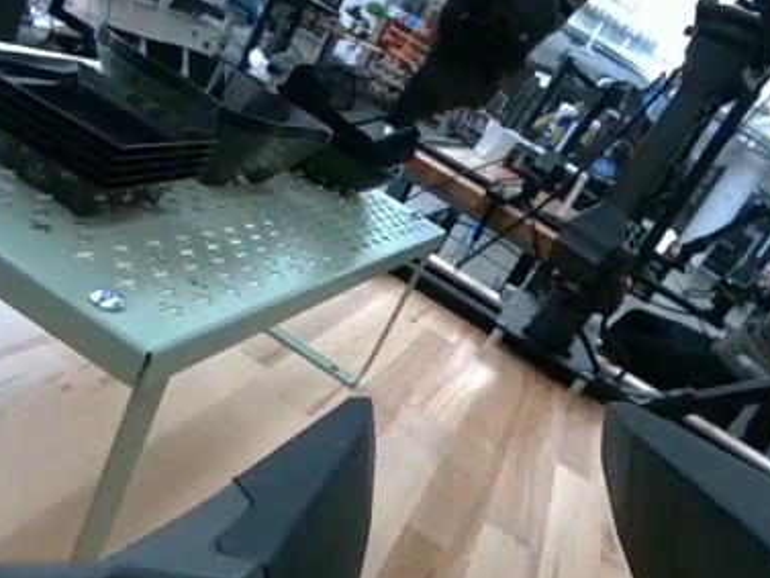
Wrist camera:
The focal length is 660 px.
Identify whether the end effector should move up or down in the wrist image to point at the wavy black dish near (266, 133). up
How far should the hand move laterally to line up with the wavy black dish near (266, 133) in centimeters? left 9.3 centimeters
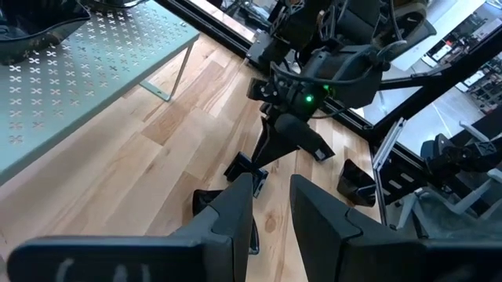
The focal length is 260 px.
Identify whether the end effector should move up or down in the wrist image to point at the glossy black wavy-edged plate near (39, 22). up
How far should the hand move laterally to line up with the glossy black wavy-edged plate near (39, 22) in centimeters? left 18.8 centimeters
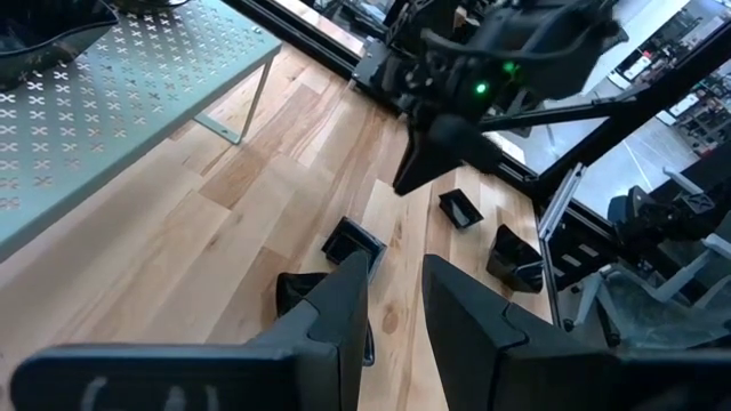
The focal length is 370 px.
Identify whether the end effector should move up or down in the wrist image to point at the glossy black wavy-edged plate near (51, 29). up
How far should the hand move laterally to line up with the glossy black wavy-edged plate near (51, 29) in centimeters? left 19.0 centimeters
